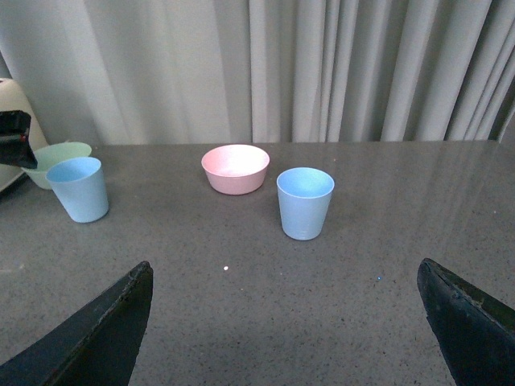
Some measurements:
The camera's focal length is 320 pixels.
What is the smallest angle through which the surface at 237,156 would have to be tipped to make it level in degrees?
About 56°.
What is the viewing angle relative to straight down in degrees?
About 58°.
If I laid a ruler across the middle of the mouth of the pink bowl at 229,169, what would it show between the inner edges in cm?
About 11.8 cm.
